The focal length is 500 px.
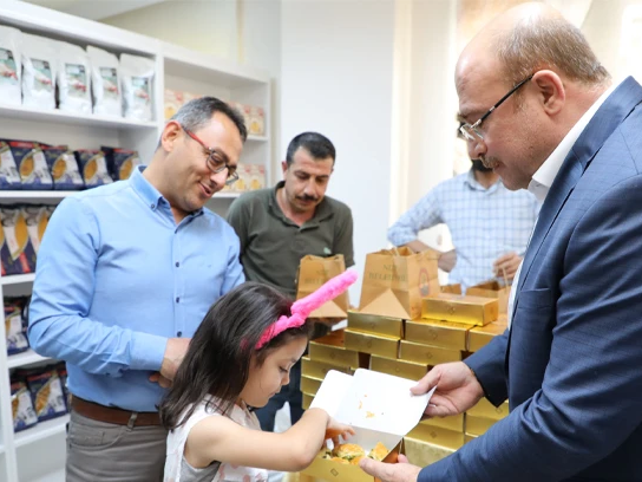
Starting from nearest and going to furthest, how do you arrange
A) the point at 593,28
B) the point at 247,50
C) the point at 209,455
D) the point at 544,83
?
the point at 544,83, the point at 209,455, the point at 593,28, the point at 247,50

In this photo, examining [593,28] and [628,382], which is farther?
[593,28]

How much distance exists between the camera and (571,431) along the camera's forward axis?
2.31ft

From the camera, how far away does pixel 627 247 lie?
654 millimetres

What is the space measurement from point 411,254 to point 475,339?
15.3 inches

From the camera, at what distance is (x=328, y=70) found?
3302 mm

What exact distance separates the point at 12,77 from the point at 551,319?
2.56 metres

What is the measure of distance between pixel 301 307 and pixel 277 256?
3.93ft

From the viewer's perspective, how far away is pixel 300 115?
11.3 feet

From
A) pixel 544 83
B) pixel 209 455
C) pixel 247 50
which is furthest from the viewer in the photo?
pixel 247 50

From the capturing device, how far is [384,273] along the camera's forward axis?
1730mm

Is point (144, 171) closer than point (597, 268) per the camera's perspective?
No

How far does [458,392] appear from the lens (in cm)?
125

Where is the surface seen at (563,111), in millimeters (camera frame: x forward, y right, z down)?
(855, 414, -221)

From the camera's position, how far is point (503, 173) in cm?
99

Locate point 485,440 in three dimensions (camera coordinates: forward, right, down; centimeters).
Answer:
(82, 27, 32)

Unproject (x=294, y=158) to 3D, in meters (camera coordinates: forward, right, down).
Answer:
(2.34, -0.12, -0.38)

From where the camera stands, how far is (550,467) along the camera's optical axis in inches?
29.2

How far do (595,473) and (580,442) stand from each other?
0.45 feet

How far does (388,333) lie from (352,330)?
0.45 feet

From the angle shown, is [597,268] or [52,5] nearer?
[597,268]

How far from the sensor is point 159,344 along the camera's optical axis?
4.07ft

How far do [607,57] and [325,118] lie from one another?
1.67 metres
